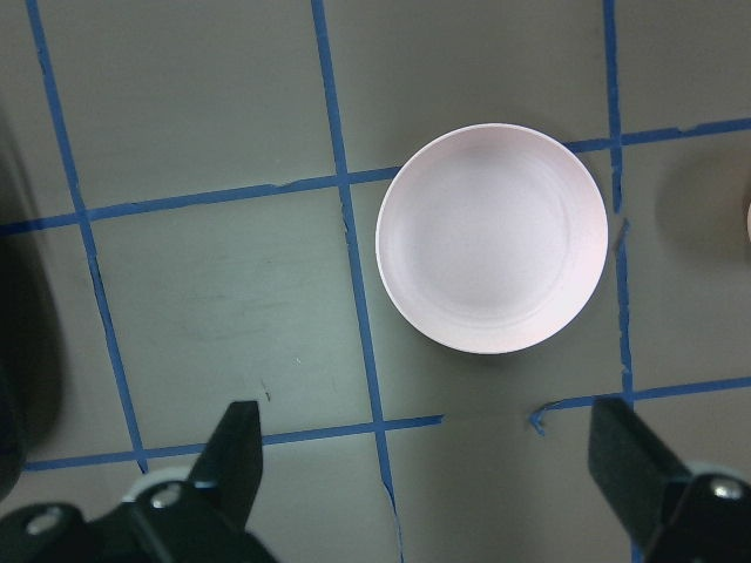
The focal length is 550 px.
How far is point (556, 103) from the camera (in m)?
0.469
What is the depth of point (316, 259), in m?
0.497
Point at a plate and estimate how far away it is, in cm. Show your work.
Pixel: (494, 238)
Endpoints: (376, 238), (608, 238)
Size in pixels = 608 - 376 = 232 px
Physical size ≈ 19.6 cm
Distance = focal length × physical size / size in pixels = 550 × 19.6 / 232 = 46.5 cm
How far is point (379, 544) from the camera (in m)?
0.555
